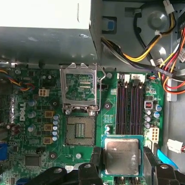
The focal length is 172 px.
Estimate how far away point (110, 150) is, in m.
0.152
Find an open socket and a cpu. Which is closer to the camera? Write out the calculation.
Open socket: at (79, 131), depth ~ 24.2 cm
Cpu: at (121, 157), depth ~ 15.1 cm
Depths: 15.1 < 24.2
Closer: cpu
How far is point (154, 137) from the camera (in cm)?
23.3
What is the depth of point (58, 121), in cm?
24.1
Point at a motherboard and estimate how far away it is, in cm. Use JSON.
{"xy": [41, 126], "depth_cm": 24.1}
